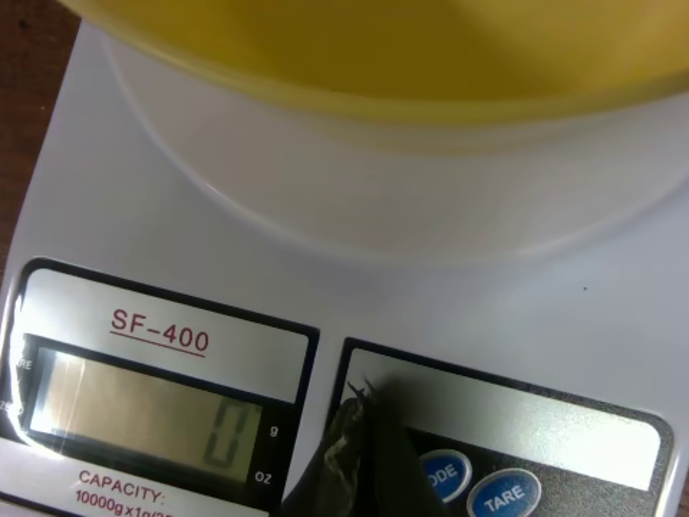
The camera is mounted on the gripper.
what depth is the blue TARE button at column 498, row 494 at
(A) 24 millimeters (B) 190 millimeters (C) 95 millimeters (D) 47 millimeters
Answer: C
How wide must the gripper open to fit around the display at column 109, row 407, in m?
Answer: 0.017 meters.
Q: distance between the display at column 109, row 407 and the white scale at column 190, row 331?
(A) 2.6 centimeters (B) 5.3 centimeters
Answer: A
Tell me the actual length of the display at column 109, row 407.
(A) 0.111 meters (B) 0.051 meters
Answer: B
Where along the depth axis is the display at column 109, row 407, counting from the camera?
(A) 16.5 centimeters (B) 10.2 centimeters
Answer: B
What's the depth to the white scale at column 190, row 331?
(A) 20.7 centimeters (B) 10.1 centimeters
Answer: B
